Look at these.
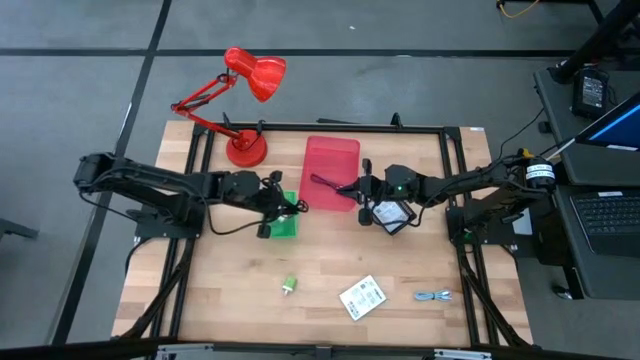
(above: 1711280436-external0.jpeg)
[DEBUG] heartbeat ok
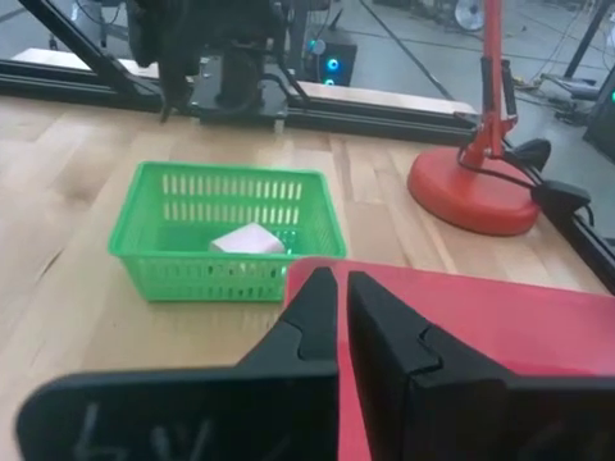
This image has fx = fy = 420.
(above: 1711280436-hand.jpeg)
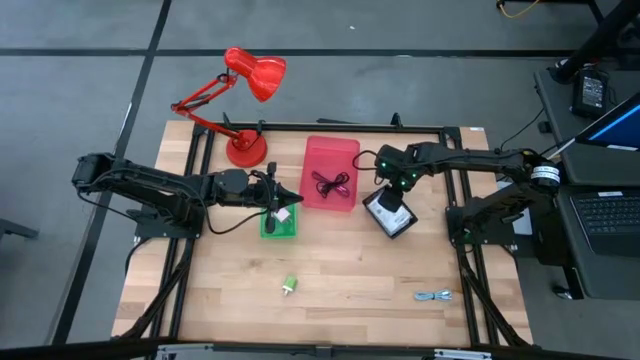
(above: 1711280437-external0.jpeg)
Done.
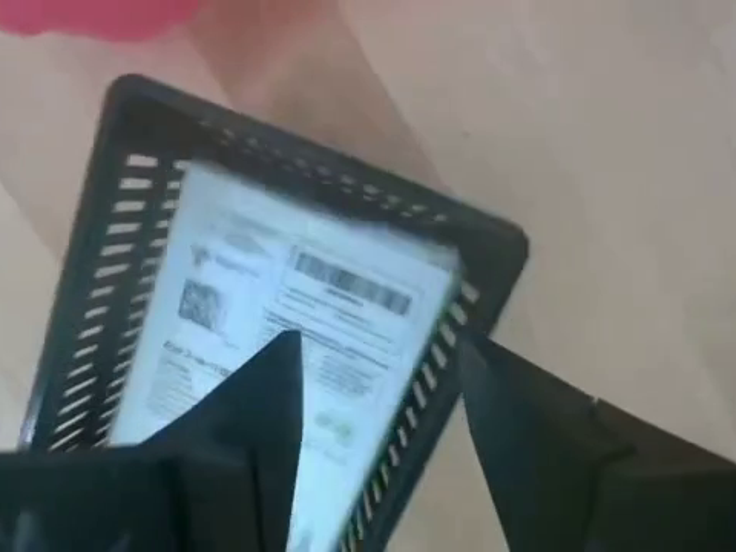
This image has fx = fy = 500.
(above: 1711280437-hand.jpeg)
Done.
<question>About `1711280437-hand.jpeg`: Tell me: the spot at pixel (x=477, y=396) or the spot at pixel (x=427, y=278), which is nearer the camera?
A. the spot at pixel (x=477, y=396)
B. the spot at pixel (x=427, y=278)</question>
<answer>A</answer>
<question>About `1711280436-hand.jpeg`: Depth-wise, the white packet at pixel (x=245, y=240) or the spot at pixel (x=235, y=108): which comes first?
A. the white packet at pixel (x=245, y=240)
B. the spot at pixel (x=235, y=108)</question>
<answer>A</answer>
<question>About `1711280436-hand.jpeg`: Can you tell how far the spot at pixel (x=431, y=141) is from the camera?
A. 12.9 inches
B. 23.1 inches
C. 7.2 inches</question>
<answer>B</answer>
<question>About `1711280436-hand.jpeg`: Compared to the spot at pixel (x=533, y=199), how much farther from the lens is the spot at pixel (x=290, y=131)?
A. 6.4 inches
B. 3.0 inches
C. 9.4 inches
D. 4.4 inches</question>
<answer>D</answer>
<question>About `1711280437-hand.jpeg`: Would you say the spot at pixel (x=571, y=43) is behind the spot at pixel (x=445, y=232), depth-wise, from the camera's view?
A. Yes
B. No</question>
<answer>A</answer>
